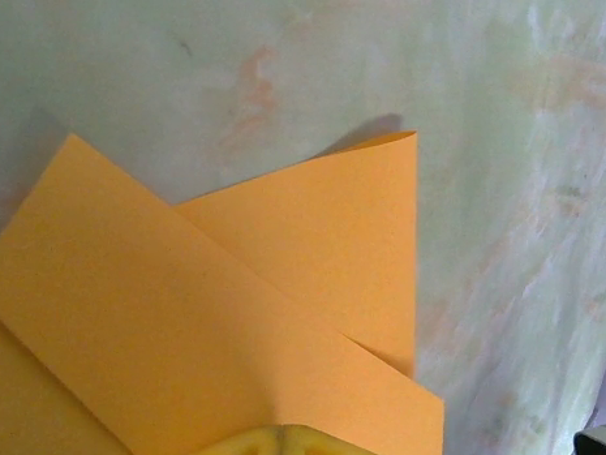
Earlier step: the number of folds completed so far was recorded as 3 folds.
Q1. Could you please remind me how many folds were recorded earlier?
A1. 3 folds

Q2. How much distance separates the camera from pixel 296,147, in mm? Reply in plain English.
A2. The camera depth at pixel 296,147 is 81 mm.

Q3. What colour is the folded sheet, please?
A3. Orange

Q4. Estimate how far from the lens pixel 549,210 is. Report lengths in mm. Reply in plain English.
A4. From the viewpoint of this photo, pixel 549,210 is 208 mm away.

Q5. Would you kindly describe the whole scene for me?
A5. Flat pieces of what looks like folded paper or card overlap on a pale marbled surface. Part of the gripper shows at the bottom edge, and a small dark and pale item is partly visible in the lower right corner.

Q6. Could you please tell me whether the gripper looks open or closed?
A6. The gripper appears closed, as its two fingers meet at the bottom edge of the view.

Q7. I need to know which is nearer the camera, pixel 312,378 or the paper located at 184,286. Reply in plain English.
A7. Between pixel 312,378 and the paper located at 184,286, the one closer to the camera is the paper located at 184,286.

